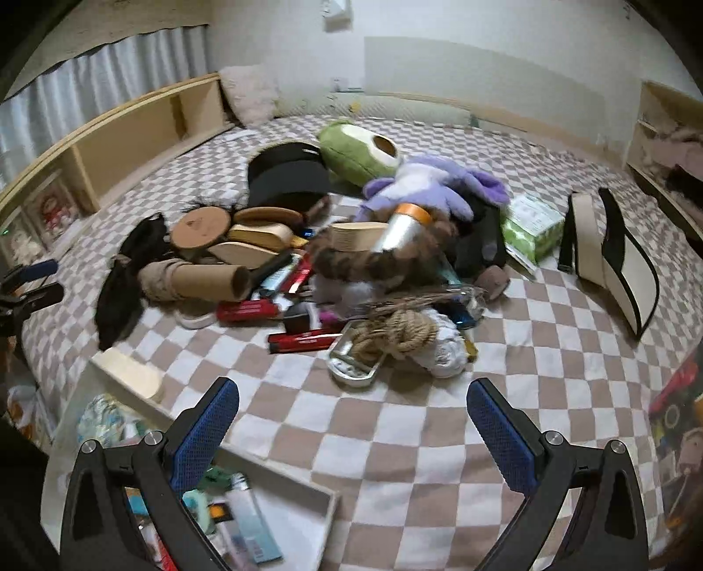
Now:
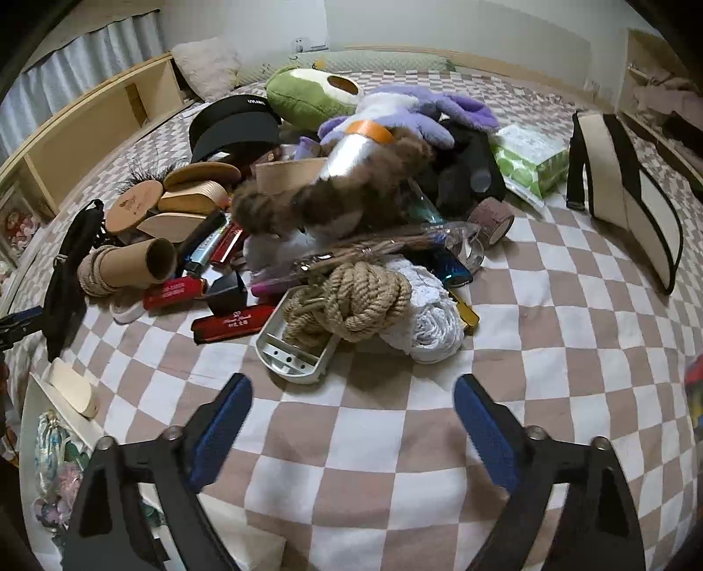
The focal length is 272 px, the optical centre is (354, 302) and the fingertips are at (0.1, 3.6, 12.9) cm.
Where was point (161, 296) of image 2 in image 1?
[236, 312]
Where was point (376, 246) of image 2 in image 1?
[417, 299]
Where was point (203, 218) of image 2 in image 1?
[274, 254]
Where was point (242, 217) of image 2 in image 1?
[321, 265]
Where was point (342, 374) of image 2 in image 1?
[385, 381]
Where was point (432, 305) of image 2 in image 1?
[449, 339]
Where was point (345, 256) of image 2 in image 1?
[398, 304]
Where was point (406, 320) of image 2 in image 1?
[433, 347]
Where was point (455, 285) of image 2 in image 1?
[463, 328]
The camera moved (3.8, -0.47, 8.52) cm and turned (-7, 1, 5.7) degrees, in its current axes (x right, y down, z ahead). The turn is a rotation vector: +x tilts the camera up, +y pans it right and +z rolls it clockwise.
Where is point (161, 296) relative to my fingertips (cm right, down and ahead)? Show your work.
In image 1: (236, 312)
Lens distortion: too large to triangulate
Depth by eye ≈ 20.4 cm
Right of the camera ≈ -17.8 cm
Down from the camera ≈ -0.5 cm
Offset = (right, down, depth) - fingertips = (-17.8, -0.5, 20.4) - (0.1, 3.6, 12.9) = (-17.9, -4.1, 7.5) cm
If I closed now, would that point be between the fingertips? no
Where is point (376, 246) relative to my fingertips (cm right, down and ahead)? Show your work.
In image 1: (417, 299)
Lens distortion: too large to triangulate
Depth by eye ≈ 15.0 cm
Right of the camera = (x - centre x) × depth / focal length = (376 - 354) × 15.0 / 272 = 1.2 cm
Down from the camera = (y - centre y) × depth / focal length = (246 - 302) × 15.0 / 272 = -3.1 cm
Offset = (right, down, depth) - fingertips = (1.2, -3.1, 15.0) - (0.1, 3.6, 12.9) = (1.1, -6.7, 2.1) cm
If I closed now, would that point be between the fingertips? no
